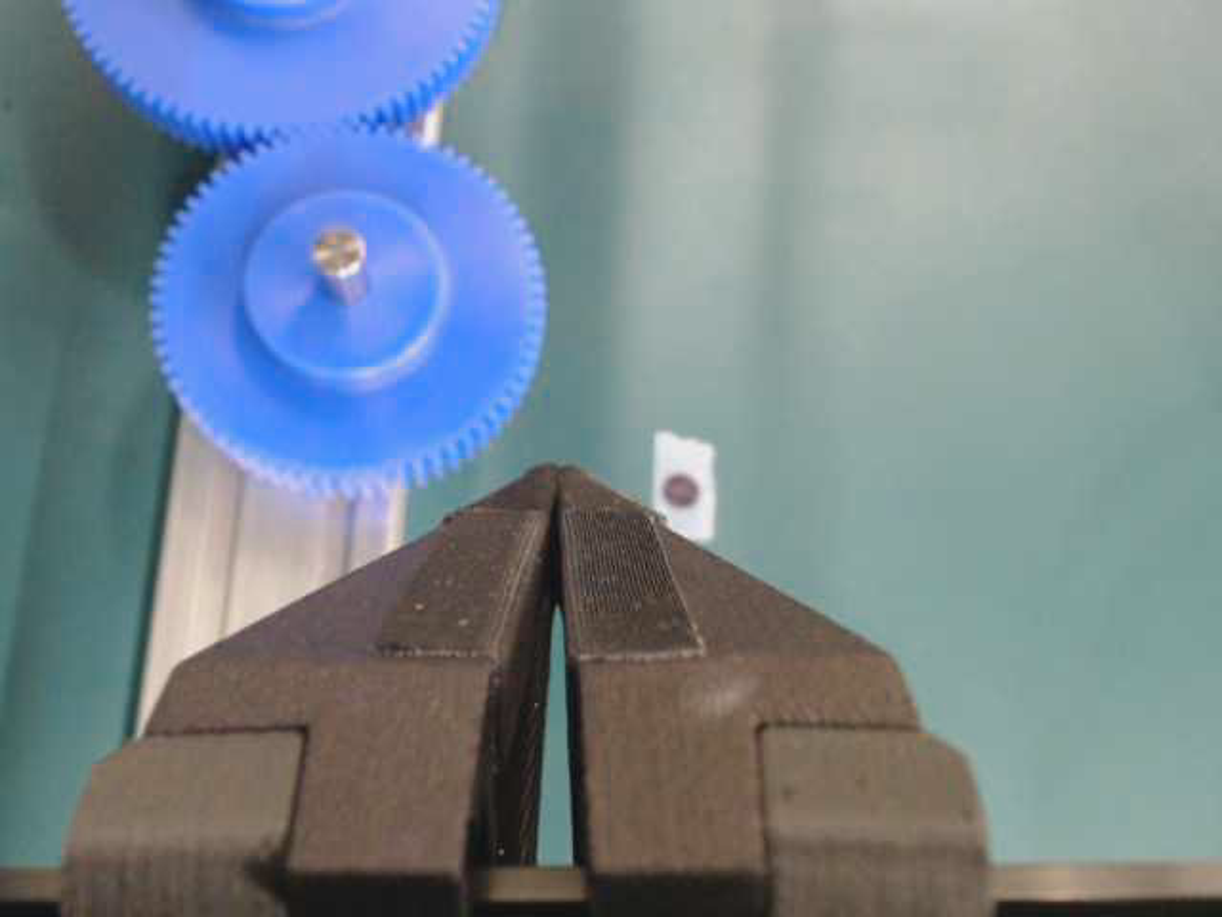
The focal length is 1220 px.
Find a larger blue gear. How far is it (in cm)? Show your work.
Pixel: (371, 396)
Opposite edges: (154, 303), (545, 323)
Span in pixels = sqrt((545 - 154)**2 + (323 - 303)**2) = 392 px
Actual span ~ 9.4 cm
Depth = focal length * actual span / span in pixels = 1220 * 9.4 / 392 = 29.3 cm
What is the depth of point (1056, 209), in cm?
39.2
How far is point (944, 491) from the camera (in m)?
0.36
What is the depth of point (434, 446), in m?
0.28
